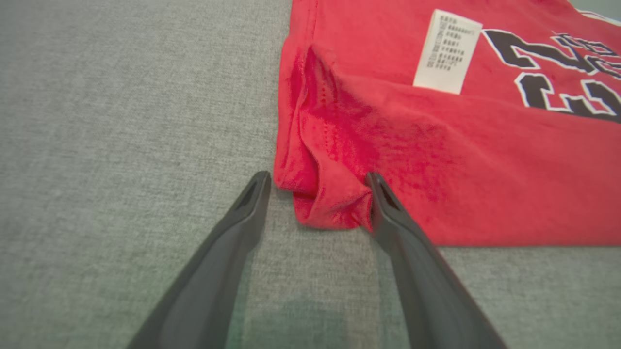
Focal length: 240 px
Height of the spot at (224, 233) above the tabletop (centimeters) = 1.7
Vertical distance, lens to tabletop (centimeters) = 9.3
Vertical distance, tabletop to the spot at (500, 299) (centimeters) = 0.0
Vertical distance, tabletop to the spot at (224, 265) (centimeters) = 2.0
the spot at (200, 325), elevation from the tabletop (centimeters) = 2.7
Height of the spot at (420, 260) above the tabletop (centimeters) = 2.6
